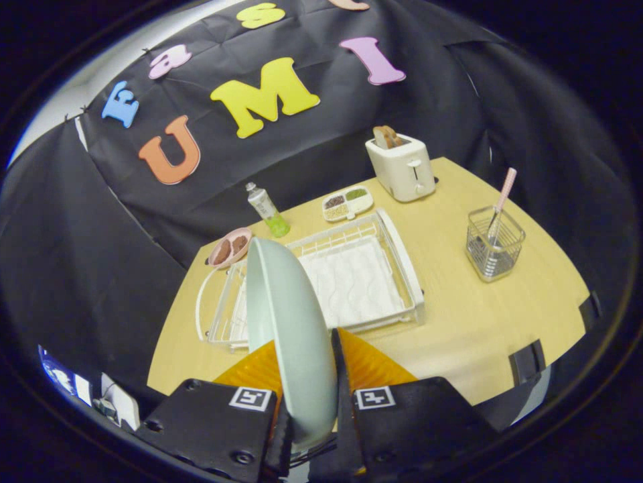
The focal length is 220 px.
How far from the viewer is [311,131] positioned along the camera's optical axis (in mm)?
730

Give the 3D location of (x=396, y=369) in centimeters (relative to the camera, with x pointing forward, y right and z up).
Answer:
(8.5, 3.8, -7.3)

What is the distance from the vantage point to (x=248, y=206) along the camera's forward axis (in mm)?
910

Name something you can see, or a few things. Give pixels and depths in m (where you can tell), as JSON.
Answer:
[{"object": "spoon", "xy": [500, 201]}, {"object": "dish rack", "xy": [345, 278], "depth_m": 0.434}, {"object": "pink bowl", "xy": [230, 247], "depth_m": 0.790}, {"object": "toaster", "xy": [402, 168], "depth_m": 0.500}, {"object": "small bottle", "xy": [267, 209], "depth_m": 0.651}, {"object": "divided dish", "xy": [347, 202], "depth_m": 0.701}]

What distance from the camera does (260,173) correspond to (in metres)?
0.822

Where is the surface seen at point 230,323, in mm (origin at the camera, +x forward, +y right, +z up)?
(441, -213, -220)

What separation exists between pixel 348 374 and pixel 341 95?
90.3 cm

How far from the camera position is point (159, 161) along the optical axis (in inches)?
27.12

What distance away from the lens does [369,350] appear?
10.9 cm

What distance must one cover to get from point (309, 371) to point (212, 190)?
3.116 ft

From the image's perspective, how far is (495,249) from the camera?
9.62 inches

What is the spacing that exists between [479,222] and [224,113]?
0.912m

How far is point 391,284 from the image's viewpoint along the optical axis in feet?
1.231

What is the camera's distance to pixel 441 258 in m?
0.376

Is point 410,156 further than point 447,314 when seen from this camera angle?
Yes

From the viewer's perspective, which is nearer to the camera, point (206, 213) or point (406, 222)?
point (406, 222)

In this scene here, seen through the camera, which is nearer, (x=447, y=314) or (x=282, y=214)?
(x=447, y=314)

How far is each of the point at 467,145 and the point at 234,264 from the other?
3.746 ft
